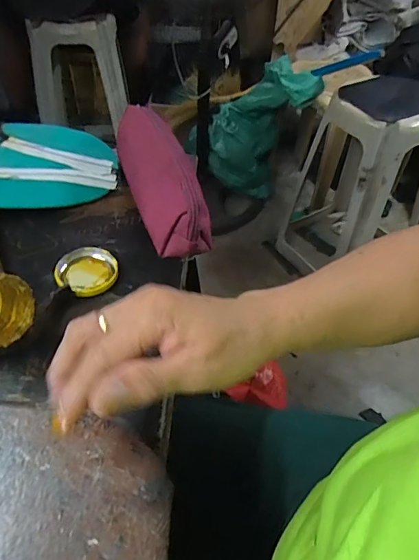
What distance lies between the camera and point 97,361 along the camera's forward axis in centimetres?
23.8

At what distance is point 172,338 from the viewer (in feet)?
0.797

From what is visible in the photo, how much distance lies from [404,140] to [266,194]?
0.661 metres

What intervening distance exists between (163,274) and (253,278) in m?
1.120

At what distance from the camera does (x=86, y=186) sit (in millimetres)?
528

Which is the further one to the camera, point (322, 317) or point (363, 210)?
point (363, 210)

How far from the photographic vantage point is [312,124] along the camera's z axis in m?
2.021

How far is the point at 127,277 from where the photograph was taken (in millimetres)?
442

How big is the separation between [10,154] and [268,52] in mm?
1493

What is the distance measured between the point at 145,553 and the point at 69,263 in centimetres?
27.7

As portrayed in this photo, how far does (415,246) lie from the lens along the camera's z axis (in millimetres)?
327

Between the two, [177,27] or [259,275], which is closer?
[259,275]

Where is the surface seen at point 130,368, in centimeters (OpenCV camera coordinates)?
(-4.0, 4.5, 22.6)

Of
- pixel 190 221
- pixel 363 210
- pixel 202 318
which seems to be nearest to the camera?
pixel 202 318

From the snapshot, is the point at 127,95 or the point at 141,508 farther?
the point at 127,95

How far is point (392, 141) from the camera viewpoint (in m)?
1.052

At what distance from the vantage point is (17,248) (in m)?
0.463

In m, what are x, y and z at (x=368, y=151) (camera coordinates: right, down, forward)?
(0.394, -0.319, 1.091)

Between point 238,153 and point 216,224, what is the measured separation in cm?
26.3

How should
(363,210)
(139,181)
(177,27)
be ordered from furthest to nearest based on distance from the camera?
(177,27), (363,210), (139,181)

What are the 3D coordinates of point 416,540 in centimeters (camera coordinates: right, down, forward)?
(9.6, 12.1, 20.5)

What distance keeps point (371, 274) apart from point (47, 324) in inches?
10.87

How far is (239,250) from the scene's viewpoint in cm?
156.8
